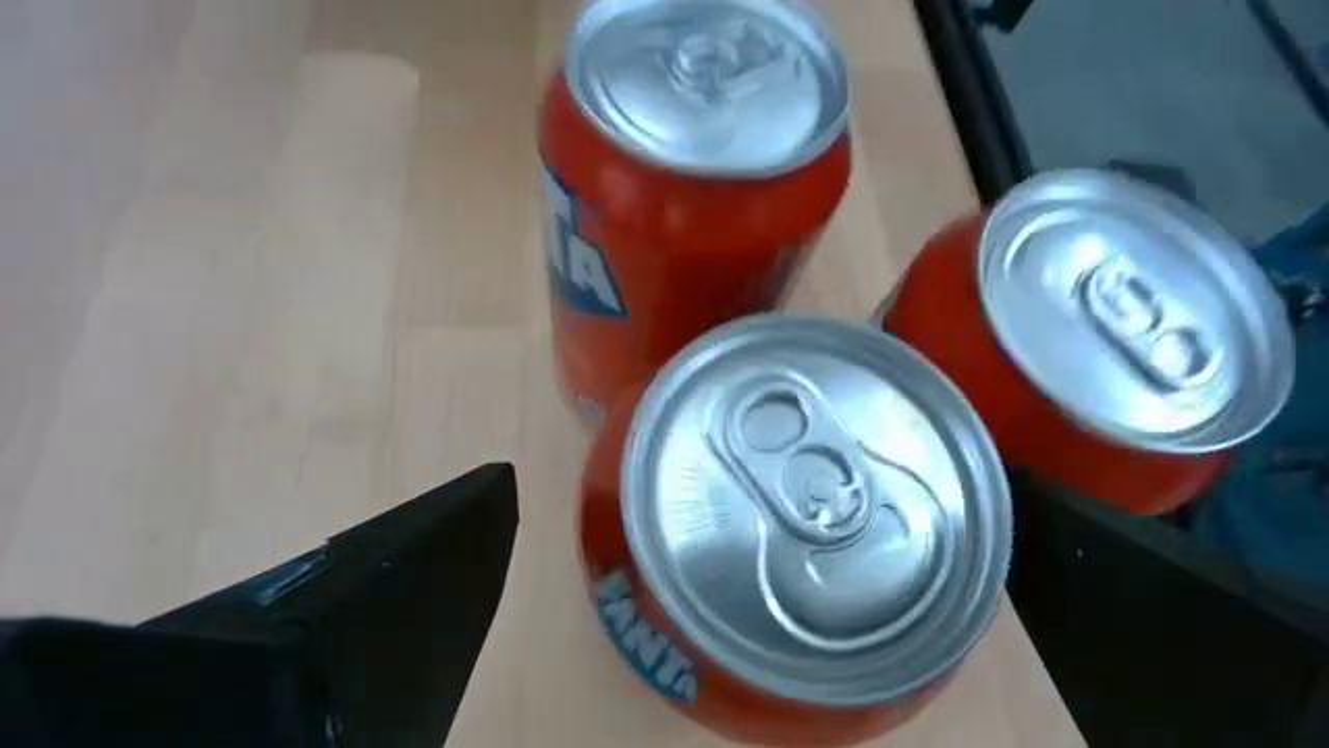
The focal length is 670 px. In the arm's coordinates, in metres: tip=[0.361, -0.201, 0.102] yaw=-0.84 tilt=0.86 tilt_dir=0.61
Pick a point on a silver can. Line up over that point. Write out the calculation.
Silver can: pixel (709, 79)
Spot straight below the gripper: (732, 499)
Offset right in the image: about -0.006 m
Offset up in the image: about 0.074 m
Image right, in the arm's axes = (cos(yaw), sin(yaw)) = (cos(-0.84), sin(-0.84)) = (0.667, -0.745)
Image up, in the arm's axes = (-sin(yaw), cos(yaw)) = (0.745, 0.667)
Move = offset right * image right + offset up * image up = -0.006 * (0.667, -0.745) + 0.074 * (0.745, 0.667) = (0.051, 0.054) m
Target = tip + move = (0.361, -0.201) + (0.051, 0.054) = (0.412, -0.147) m
Length of the move = sqrt(0.051^2 + 0.054^2) = 0.074 m
Lined up before moving (within 0.02 m)? 0.074 >= 0.02, so no
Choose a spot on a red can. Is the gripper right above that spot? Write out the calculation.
Red can: pixel (1087, 302)
Spot straight below the gripper: (732, 499)
Offset right in the image: about 0.058 m
Offset up in the image: about 0.030 m
Image right, in the arm's axes = (cos(yaw), sin(yaw)) = (cos(-0.84), sin(-0.84)) = (0.667, -0.745)
Image up, in the arm's axes = (-sin(yaw), cos(yaw)) = (0.745, 0.667)
Move = offset right * image right + offset up * image up = 0.058 * (0.667, -0.745) + 0.030 * (0.745, 0.667) = (0.061, -0.023) m
Target = tip + move = (0.361, -0.201) + (0.061, -0.023) = (0.422, -0.224) m
Length of the move = sqrt(0.061^2 + (-0.023)^2) = 0.065 m
Lined up (within 0.02 m)? 0.065 >= 0.02, so no
